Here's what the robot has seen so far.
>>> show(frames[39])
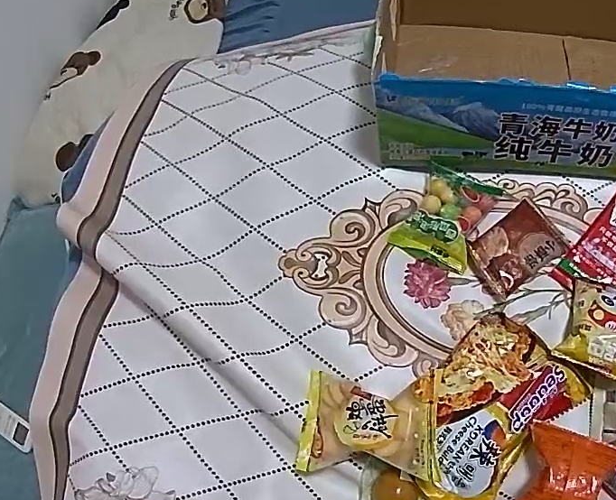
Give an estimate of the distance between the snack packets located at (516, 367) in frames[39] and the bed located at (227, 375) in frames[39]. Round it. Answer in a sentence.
From the snack packets located at (516, 367) in frames[39] to the bed located at (227, 375) in frames[39] it is 20 centimetres.
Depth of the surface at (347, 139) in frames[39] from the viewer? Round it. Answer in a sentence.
The surface at (347, 139) in frames[39] lies at roughly 46 centimetres from the camera.
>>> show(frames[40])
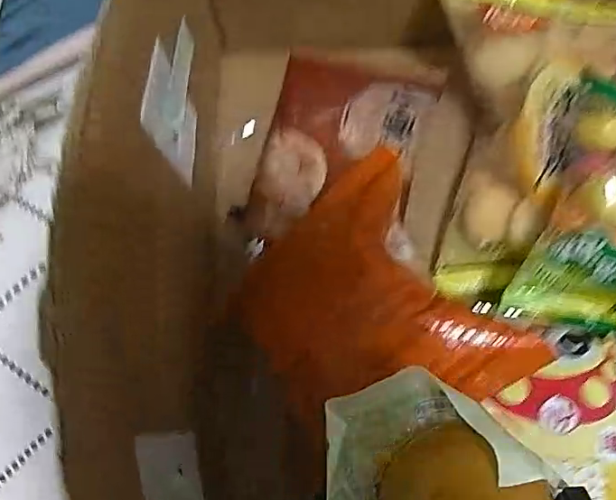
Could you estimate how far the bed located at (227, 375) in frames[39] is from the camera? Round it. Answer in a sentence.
The camera is separated from the bed located at (227, 375) in frames[39] by 38 centimetres.
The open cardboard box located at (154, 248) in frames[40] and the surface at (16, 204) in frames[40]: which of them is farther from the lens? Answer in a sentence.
Measured from the camera, the farther of the open cardboard box located at (154, 248) in frames[40] and the surface at (16, 204) in frames[40] is the surface at (16, 204) in frames[40].
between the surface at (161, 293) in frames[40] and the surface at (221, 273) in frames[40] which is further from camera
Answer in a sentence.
Depth comparison of the surface at (161, 293) in frames[40] and the surface at (221, 273) in frames[40]: the farther is the surface at (221, 273) in frames[40].
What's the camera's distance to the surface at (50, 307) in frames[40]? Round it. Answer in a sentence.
Seen from the camera, the surface at (50, 307) in frames[40] lies at a depth of 10 centimetres.
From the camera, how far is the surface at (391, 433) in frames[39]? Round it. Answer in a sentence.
The surface at (391, 433) in frames[39] sits 34 centimetres from the camera.
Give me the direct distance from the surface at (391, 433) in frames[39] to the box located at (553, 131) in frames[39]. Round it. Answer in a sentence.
The box located at (553, 131) in frames[39] lies at a distance from the surface at (391, 433) in frames[39] of about 24 centimetres.
